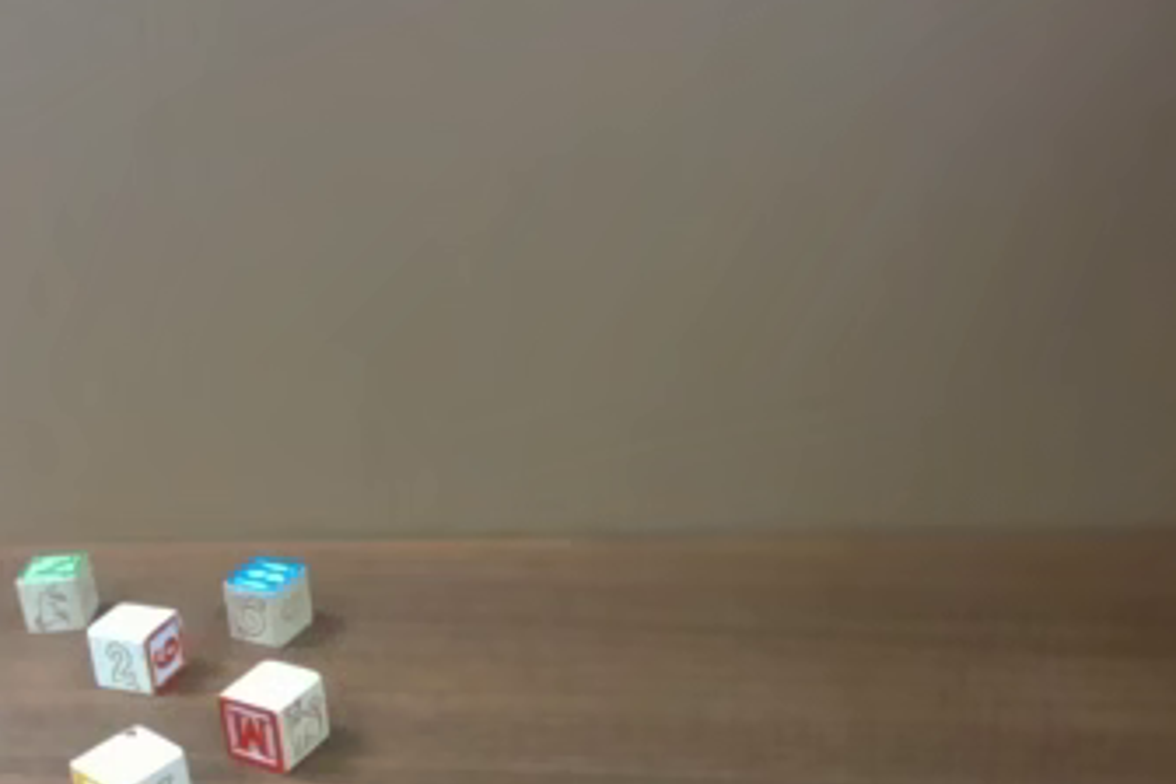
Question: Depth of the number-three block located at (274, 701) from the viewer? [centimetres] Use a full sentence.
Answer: Seen from the camera, the number-three block located at (274, 701) lies at a depth of 43.8 centimetres.

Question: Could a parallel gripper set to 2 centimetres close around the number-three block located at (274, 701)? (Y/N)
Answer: N

